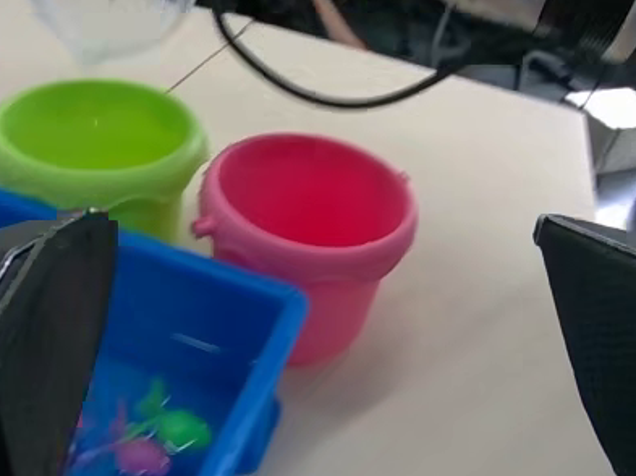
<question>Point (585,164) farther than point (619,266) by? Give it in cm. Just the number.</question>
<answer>55</answer>
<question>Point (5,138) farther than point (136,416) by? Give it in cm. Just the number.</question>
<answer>5</answer>
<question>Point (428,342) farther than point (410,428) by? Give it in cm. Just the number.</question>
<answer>5</answer>
